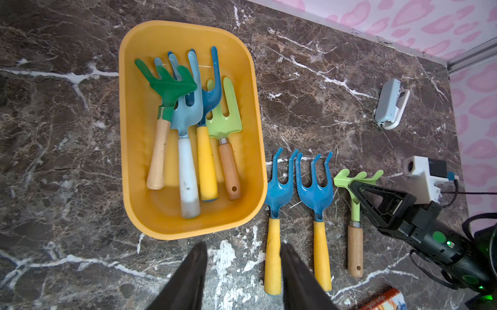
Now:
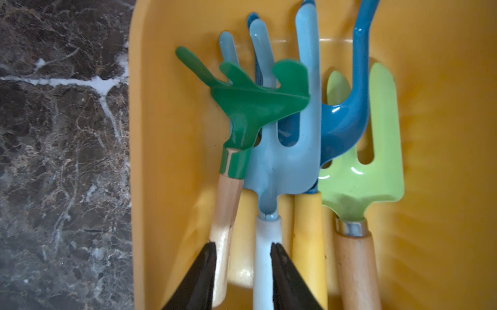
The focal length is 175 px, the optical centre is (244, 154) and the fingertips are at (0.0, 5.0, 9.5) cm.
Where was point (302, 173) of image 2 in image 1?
[196, 116]
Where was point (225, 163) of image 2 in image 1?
[160, 113]
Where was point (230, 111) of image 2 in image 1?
[161, 92]
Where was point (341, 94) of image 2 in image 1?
[212, 87]
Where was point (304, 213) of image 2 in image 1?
[200, 135]
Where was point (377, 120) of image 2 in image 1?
[228, 97]
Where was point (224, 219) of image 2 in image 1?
[160, 139]
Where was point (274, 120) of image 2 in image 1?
[182, 95]
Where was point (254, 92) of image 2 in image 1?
[172, 84]
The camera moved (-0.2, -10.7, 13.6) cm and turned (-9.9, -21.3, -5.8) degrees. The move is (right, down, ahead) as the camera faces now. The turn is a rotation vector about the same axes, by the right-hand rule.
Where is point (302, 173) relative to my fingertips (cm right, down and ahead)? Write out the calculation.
In image 1: (196, 116)
Lens distortion: small
Without the rotation = (196, 116) rotated by (9.9, 21.3, 5.8) degrees = (267, 83)
Parallax in y = 83 - 173 = -90 px
Pixels from centre = 83 - 154 = -71 px
Depth = (focal length * move down - pixels from centre * move ahead) / parallax = (175 * (-10.7) - (-71) * 13.6) / (-90) = (-1872.5 - (-965.6)) / (-90) = -906.9 / (-90) = 10.1 cm
Right of the camera = (x - centre x) * depth / focal length = (302 - 244) * 10.1 / 175 = 3.3 cm
Down from the camera = (y - centre y) * depth / focal length = (173 - 154) * 10.1 / 175 = 1.1 cm
From the fingertips = (right, down, depth) - fingertips = (3.3, 1.1, 10.1) - (0.0, 5.0, 9.5) = (3.3, -3.9, 0.6) cm
Between the fingers? no
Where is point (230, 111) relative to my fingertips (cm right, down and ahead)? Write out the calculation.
In image 1: (161, 92)
Lens distortion: small, but non-square pixels can throw off triangulation
Depth by eye ~ 11.3 cm
Right of the camera ~ -0.9 cm
Down from the camera ~ -2.6 cm
From the fingertips = (right, down, depth) - fingertips = (-0.9, -2.6, 11.3) - (0.0, 5.0, 9.5) = (-0.9, -7.6, 1.8) cm
Between the fingers? no
